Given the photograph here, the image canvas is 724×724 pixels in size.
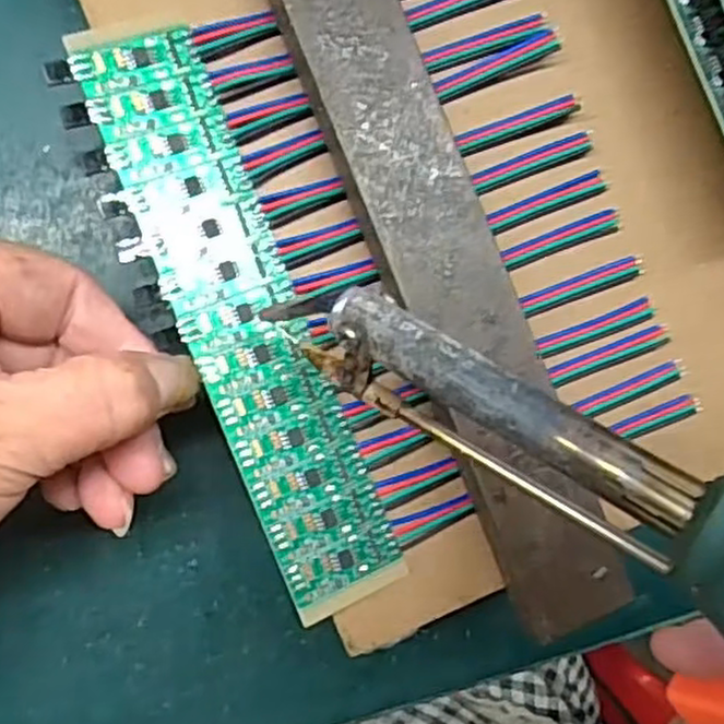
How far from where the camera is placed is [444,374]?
0.168 meters

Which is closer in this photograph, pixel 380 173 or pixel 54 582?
pixel 380 173

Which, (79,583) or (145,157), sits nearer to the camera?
(145,157)

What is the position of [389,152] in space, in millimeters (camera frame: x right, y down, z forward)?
(7, -54, 209)

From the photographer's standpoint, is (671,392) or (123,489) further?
(671,392)

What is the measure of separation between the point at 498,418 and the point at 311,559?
78mm

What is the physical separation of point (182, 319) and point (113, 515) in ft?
0.174

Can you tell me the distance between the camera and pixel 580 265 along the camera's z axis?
233mm

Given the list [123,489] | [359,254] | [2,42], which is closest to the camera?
[123,489]

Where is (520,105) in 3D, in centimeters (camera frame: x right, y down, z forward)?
(4.5, -7.3, 23.1)

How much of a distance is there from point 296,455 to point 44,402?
0.227 ft

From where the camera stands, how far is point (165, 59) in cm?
21.5

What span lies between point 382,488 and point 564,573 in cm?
5.4

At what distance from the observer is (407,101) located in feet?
0.690

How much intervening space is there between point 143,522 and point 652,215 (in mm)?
180

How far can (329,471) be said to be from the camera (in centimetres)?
21.8

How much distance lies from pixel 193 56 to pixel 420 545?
148 mm

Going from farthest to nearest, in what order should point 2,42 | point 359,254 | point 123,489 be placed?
point 2,42
point 359,254
point 123,489

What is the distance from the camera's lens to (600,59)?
0.769ft

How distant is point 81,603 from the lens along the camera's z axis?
0.244 m

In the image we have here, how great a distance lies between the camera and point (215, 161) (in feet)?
0.711

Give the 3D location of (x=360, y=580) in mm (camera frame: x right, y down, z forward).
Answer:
(0, 60, 219)

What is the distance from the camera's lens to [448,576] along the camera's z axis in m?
0.224
